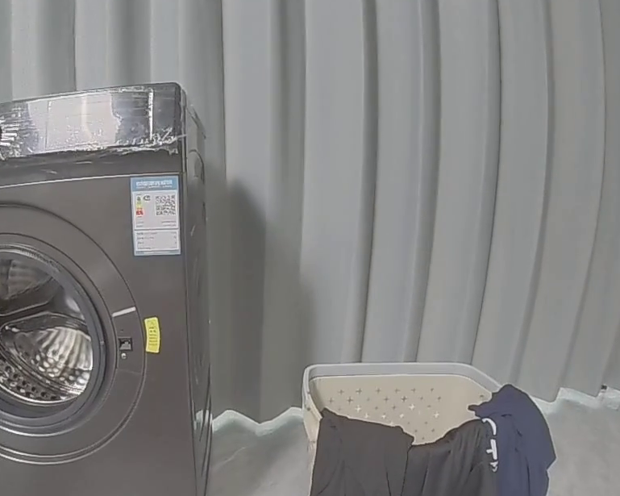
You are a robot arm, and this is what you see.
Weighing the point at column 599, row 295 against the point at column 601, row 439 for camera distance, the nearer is the point at column 601, row 439.
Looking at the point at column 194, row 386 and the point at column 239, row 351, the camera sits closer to the point at column 194, row 386.
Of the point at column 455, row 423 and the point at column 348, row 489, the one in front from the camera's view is the point at column 348, row 489.
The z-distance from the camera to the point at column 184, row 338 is 0.590 meters.
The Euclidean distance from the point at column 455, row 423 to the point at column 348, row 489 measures 0.407 meters.
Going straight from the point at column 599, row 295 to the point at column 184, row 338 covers 1.486 meters.
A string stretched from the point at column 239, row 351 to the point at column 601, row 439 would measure 1.232 meters.
